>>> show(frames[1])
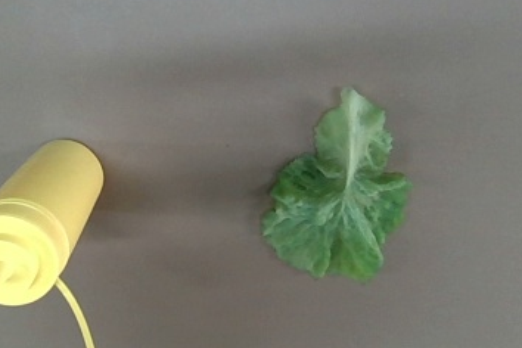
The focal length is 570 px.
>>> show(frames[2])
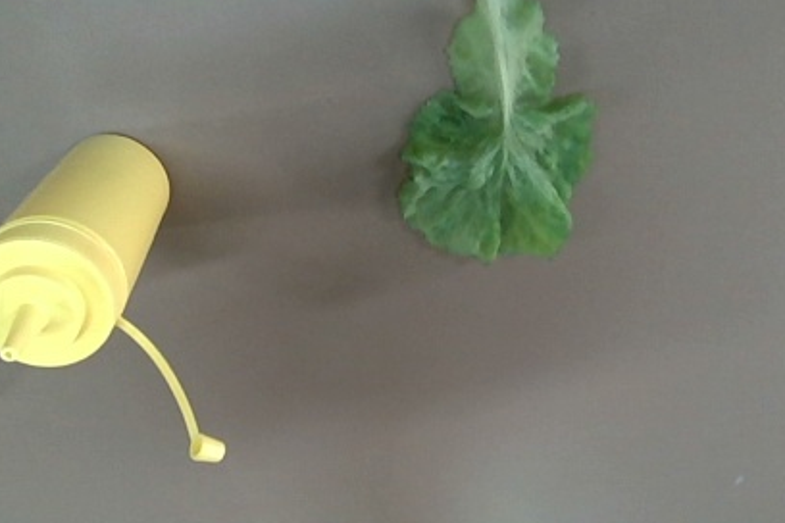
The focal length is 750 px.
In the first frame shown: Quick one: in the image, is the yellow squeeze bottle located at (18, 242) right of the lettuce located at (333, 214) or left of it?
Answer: left
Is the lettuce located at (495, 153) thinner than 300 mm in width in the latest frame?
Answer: Yep.
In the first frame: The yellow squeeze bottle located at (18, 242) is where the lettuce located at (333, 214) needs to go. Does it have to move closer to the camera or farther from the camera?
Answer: closer
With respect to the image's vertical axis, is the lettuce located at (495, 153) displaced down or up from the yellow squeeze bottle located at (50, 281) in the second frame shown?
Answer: up
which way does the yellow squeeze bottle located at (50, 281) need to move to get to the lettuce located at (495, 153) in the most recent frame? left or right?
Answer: right
